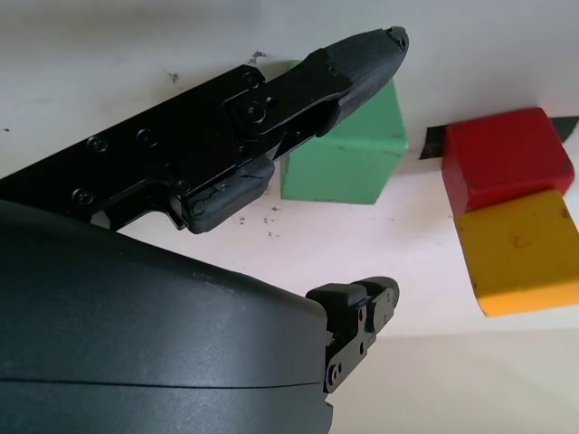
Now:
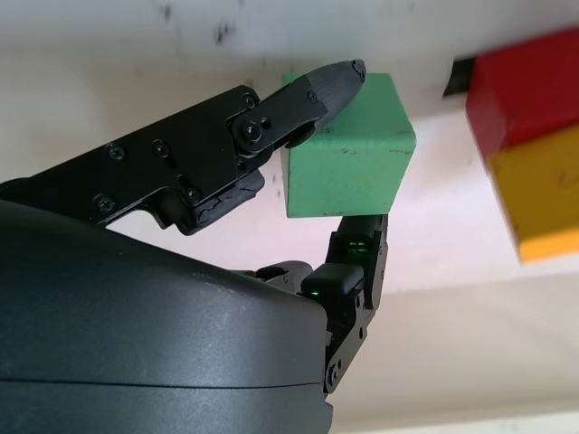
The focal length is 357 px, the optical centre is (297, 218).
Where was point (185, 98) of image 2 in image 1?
hidden
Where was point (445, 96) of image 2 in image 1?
[421, 159]
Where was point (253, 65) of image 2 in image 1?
hidden
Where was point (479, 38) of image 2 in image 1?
[447, 111]
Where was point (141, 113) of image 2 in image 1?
hidden
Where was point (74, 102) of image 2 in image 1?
hidden
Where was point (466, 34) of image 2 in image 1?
[436, 108]
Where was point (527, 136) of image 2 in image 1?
[488, 200]
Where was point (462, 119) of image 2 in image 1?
[438, 179]
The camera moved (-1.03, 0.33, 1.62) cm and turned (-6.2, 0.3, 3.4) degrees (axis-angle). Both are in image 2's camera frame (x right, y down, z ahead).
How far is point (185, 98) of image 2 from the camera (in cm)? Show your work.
Match in image 1: hidden, so can't triangulate
Depth ≈ 18.6 cm
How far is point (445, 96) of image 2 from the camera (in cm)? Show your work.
Match in image 1: (421, 159)
Lens distortion: small
With the camera's turn undone = (421, 159) rotated by (6.2, -0.3, -3.4) degrees = (417, 111)
Parallax in x = 417 − 445 = -28 px
Pixels from centre = 417 − 297 = 120 px
Depth = (focal length × move right − pixels from centre × move ahead) ÷ parallax = (357 × (-1.03) − 120 × 1.62) ÷ (-28) = (-367.71 − 194.4) ÷ (-28) = -562.11 ÷ (-28) = 20.1 cm
